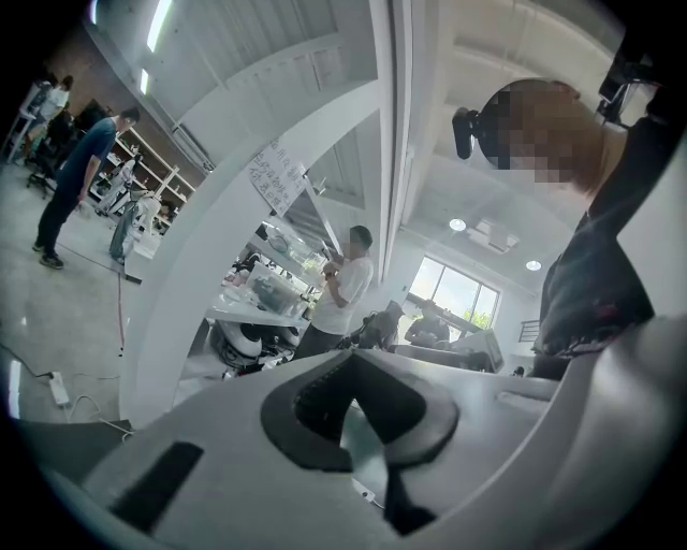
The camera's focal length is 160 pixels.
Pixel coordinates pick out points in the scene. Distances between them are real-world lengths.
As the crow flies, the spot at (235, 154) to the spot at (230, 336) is 106 cm.
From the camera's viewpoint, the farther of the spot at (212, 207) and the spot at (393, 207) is the spot at (393, 207).
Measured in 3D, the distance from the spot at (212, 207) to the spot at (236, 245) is 18 cm.
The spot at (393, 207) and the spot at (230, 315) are 250 cm apart.
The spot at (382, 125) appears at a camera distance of 107 cm.
